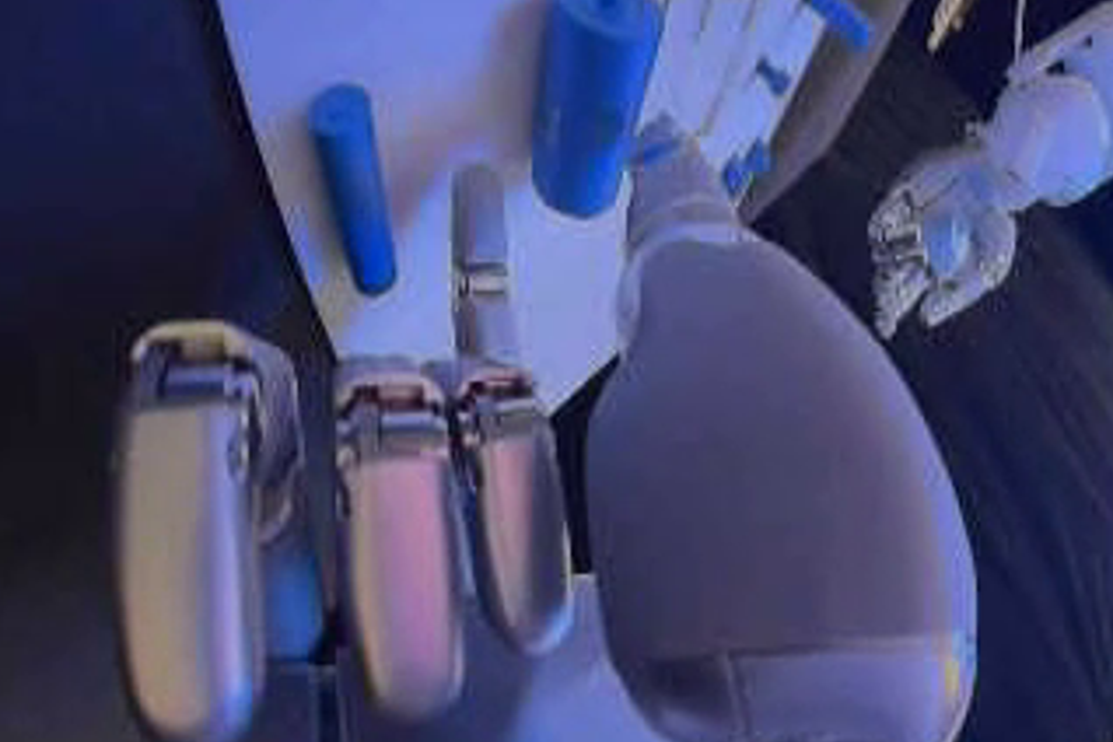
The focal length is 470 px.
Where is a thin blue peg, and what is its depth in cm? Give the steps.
Pixel: (355, 183)
Endpoints: (334, 85), (369, 296)
Size in the image = sqrt((369 - 334)^2 + (296 - 85)^2) = 214 px
Physical size: about 4.9 cm
Distance = focal length * physical size / size in the image = 470 * 4.9 / 214 = 10.8 cm
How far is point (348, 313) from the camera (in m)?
0.146
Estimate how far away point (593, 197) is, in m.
0.154
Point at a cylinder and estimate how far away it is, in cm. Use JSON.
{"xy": [589, 92], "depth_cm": 12.4}
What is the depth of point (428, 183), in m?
0.140
